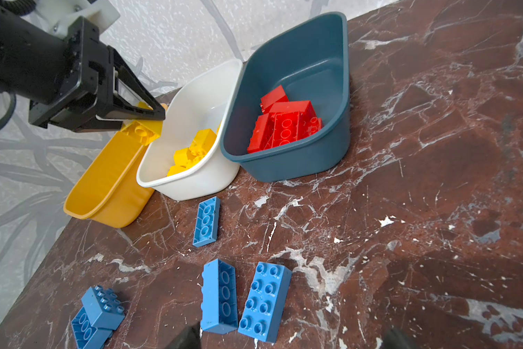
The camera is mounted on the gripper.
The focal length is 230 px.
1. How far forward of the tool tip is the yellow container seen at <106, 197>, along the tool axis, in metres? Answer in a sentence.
The fingertips would come level with the yellow container seen at <106, 197> after a forward move of 0.275 m.
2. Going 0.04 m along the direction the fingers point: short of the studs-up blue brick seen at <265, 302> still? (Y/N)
Y
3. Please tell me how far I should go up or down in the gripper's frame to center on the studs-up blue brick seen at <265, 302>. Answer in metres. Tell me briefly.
You'd move 0.083 m down.
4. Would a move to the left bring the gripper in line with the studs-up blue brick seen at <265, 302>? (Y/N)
Y
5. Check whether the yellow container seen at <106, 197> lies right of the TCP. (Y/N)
N
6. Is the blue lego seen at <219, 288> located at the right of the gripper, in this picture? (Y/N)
N
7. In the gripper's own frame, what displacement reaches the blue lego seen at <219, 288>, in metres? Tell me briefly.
Move 0.068 m left, 0.093 m down and 0.118 m forward.
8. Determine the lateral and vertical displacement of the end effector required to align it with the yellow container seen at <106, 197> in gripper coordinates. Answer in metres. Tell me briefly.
Move 0.282 m left and 0.069 m down.
